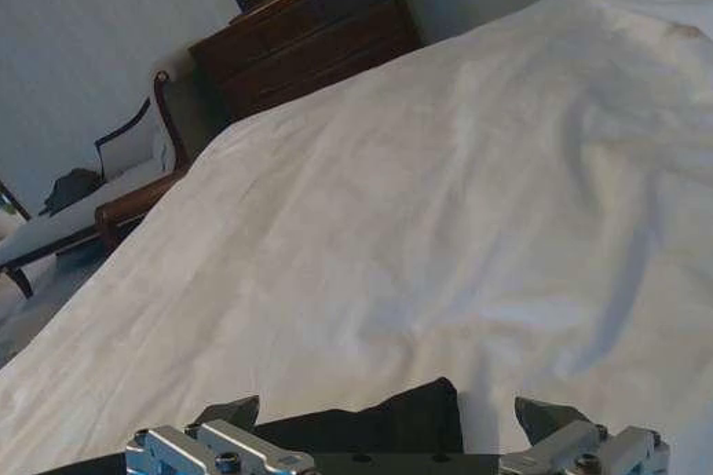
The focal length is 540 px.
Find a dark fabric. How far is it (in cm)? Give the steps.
Position in the image: (73, 186)
Endpoints: (45, 202), (96, 173)
Span in the image = √((96 − 45)² + (202 − 173)²) = 59 px
Physical span ≈ 42.0 cm
Distance = focal length × physical span ÷ span in the image = 540 × 42.0 ÷ 59 = 384.4 cm
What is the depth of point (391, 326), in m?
0.478
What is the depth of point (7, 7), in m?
3.337
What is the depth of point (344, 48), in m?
2.809
